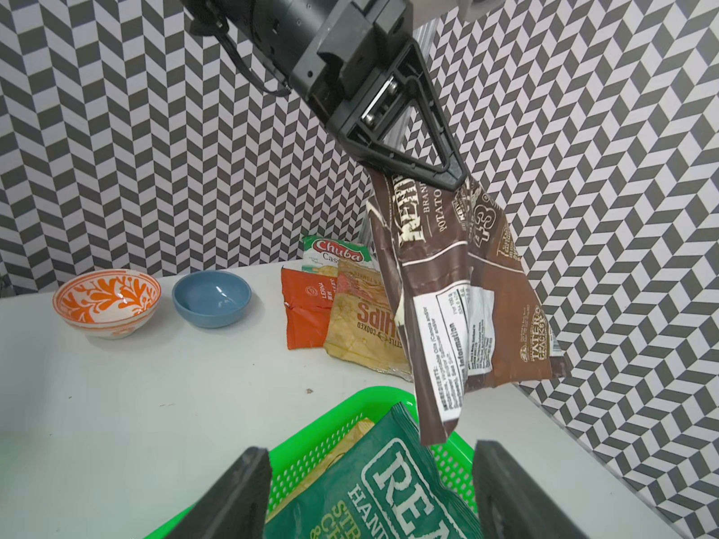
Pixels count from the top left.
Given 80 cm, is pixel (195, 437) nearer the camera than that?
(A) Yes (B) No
(A) Yes
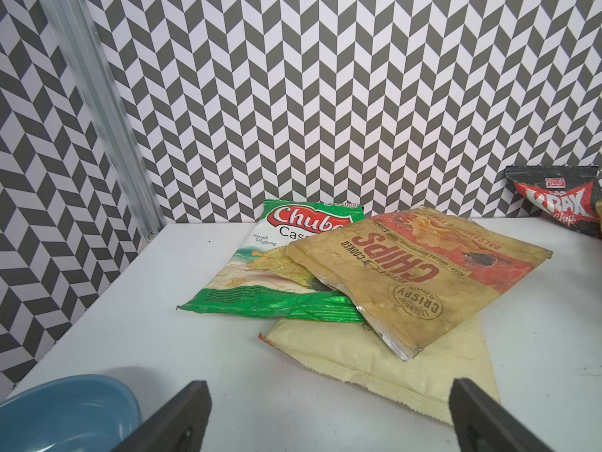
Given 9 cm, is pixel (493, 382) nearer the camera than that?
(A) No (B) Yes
(A) No
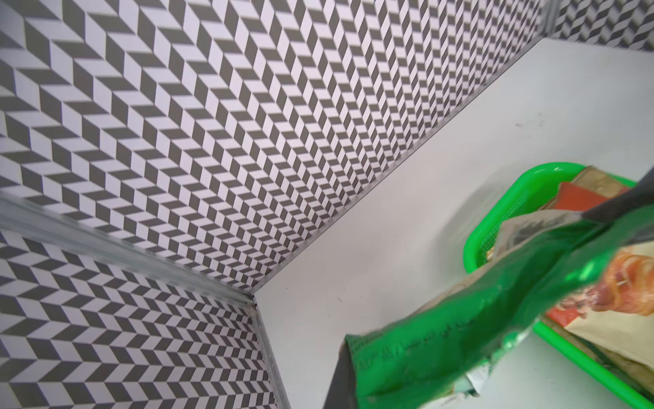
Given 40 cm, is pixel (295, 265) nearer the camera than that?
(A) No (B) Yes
(A) No
